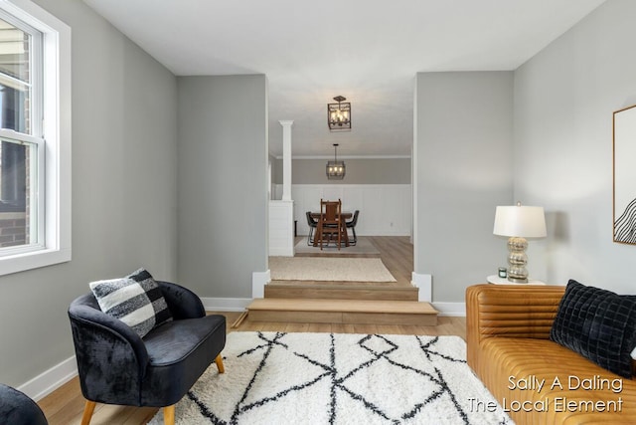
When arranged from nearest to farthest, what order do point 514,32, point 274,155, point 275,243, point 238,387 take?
point 238,387 → point 514,32 → point 275,243 → point 274,155

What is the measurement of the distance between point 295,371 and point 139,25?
3.04m

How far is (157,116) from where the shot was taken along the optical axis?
323cm

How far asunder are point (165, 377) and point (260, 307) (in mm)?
1747

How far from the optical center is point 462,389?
201 centimetres

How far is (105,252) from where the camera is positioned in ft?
8.27

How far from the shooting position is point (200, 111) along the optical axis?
3.60 m

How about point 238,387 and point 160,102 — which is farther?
point 160,102

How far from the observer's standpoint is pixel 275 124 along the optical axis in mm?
5887

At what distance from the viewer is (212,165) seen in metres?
3.60

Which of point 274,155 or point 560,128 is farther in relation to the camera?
point 274,155

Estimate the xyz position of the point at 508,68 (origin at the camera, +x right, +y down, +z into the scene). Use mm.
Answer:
(2053, -1554, 3328)

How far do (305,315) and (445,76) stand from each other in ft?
9.92

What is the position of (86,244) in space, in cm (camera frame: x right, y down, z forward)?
(-175, 24, 233)

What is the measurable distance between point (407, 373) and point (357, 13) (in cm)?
271

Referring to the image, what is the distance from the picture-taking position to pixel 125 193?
2752 mm

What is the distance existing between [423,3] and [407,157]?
24.2 feet

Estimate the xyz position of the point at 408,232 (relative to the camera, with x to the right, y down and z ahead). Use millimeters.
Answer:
(2768, 605, 9391)

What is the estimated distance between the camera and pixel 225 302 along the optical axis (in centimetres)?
359

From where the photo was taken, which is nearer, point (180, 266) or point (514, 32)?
point (514, 32)

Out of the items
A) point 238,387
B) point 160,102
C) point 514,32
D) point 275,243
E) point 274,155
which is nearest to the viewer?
point 238,387

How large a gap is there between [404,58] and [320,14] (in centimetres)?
110

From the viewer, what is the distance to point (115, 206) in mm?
2629
